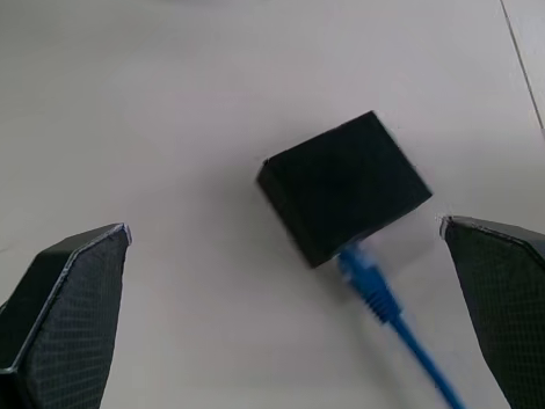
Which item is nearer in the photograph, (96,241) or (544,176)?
(96,241)

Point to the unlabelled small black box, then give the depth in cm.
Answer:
(343, 185), 18.6 cm

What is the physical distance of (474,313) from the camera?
0.091 metres

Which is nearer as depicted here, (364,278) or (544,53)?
(364,278)

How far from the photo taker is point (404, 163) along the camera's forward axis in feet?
0.641

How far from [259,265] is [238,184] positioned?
37mm

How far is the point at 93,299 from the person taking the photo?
0.077 m

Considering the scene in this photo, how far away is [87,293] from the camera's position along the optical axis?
7.5 cm

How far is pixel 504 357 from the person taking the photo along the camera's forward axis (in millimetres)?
81

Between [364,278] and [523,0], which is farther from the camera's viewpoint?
[523,0]

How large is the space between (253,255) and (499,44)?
196 millimetres

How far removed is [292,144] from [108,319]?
14.3 centimetres

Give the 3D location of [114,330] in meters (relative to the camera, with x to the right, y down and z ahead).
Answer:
(-0.031, 0.025, 0.087)

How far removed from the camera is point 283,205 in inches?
7.32

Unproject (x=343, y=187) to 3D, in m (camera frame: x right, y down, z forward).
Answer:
(0.028, -0.007, 0.185)

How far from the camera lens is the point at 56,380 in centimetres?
6.3

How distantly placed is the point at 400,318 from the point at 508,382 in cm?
10.3

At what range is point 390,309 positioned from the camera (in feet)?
0.590
